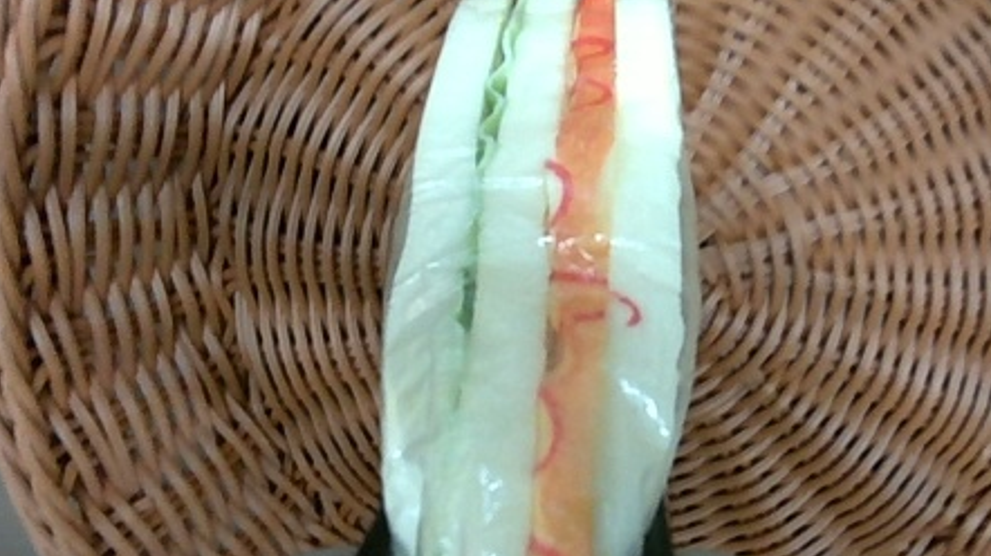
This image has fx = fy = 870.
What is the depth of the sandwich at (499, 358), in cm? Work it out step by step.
Actual size ≈ 5.0 cm
Edge pixels: (384, 358), (691, 358)
Apparent size = 691 - 384 = 307 px
Distance = focal length × actual size / apparent size = 870 × 5.0 / 307 = 14.2 cm
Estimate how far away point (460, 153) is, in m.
0.156
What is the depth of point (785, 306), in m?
0.224
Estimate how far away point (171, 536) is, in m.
0.211
